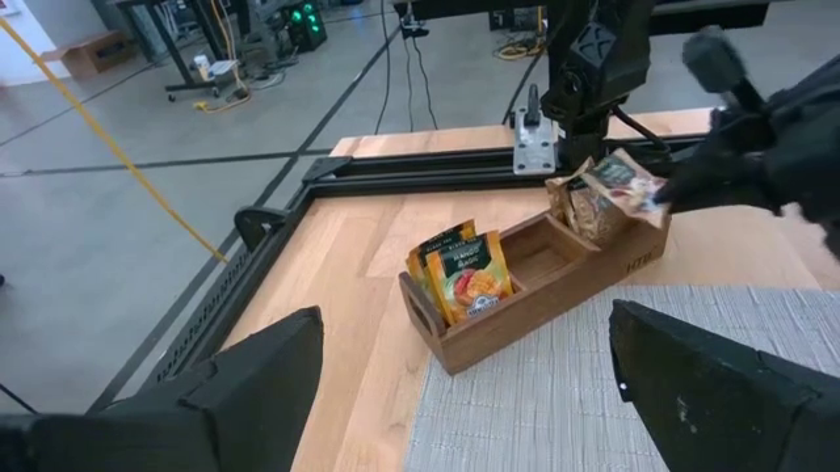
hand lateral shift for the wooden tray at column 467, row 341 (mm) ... right: 24
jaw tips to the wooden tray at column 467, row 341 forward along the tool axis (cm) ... 18.8
